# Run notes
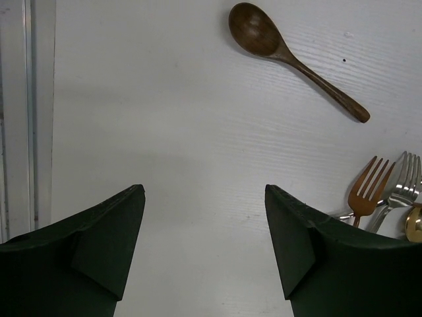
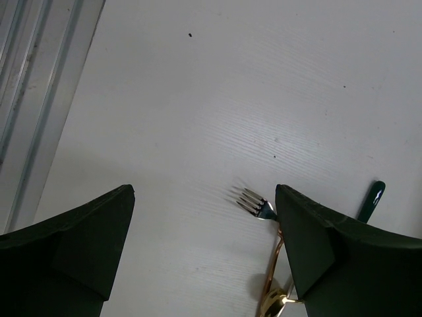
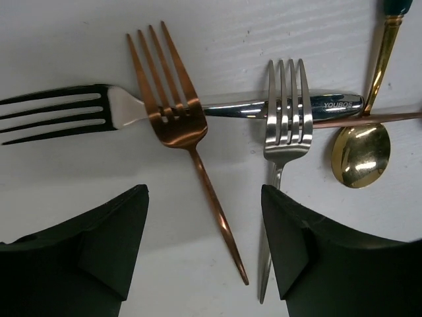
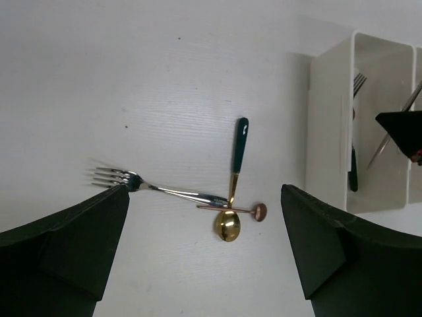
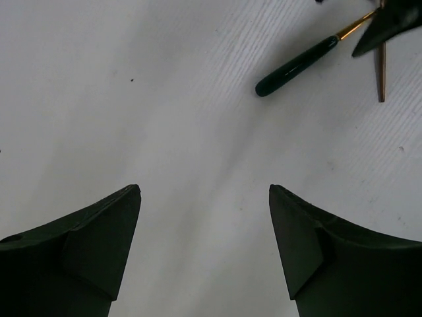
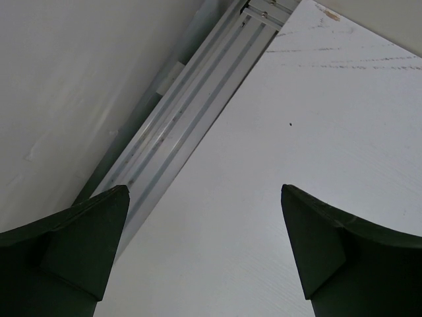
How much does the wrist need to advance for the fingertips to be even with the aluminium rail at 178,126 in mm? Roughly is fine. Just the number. 227
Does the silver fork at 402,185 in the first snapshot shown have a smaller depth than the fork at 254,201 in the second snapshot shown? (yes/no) Yes
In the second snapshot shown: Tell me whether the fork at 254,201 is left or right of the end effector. right
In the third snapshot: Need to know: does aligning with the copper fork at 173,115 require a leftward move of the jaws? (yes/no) Yes
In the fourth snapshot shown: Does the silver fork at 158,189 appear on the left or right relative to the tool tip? left
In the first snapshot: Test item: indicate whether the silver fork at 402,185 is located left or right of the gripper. right
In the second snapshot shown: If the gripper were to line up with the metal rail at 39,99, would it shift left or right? left
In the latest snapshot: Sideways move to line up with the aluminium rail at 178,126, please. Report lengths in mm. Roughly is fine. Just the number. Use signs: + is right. -48
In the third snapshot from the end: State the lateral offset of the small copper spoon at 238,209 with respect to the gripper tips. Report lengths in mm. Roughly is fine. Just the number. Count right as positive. 46
